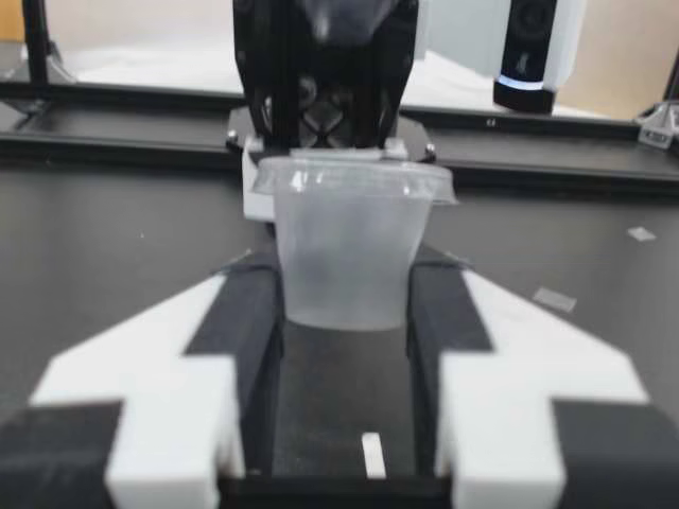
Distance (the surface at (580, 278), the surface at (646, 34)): 54 cm
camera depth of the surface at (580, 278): 51 cm
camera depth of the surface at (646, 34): 89 cm
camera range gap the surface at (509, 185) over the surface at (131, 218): 13 cm
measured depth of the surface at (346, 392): 37 cm
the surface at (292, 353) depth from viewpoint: 39 cm
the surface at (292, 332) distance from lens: 41 cm
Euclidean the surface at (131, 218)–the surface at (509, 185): 36 cm
